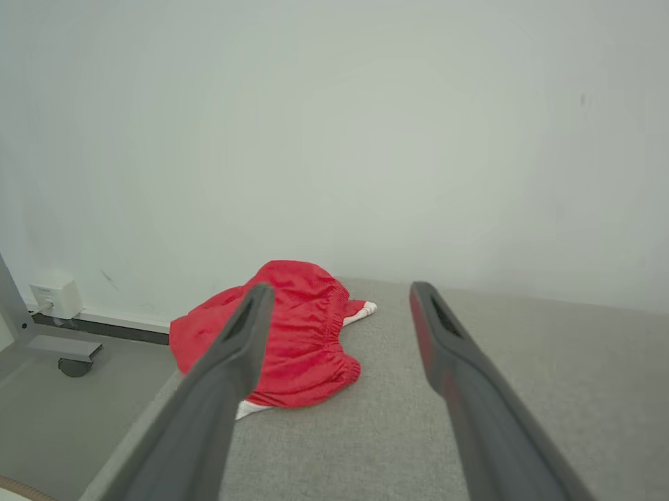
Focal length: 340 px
(1) What's the distance from my viewpoint to point (x=447, y=206)? (in cm)
Solution: Roughly 57.5 cm.
(2) Please tell me whether point (x=336, y=209) or point (x=217, y=418) is farther from the camera.
Solution: Point (x=336, y=209).
(3) Looking at this photo, is point (x=80, y=281) or point (x=249, y=205) farther from where the picture was taken?
Solution: Point (x=80, y=281).
(4) Where along the depth axis is point (x=145, y=56), counting from the camera? (in cm)
Solution: Roughly 55.9 cm.
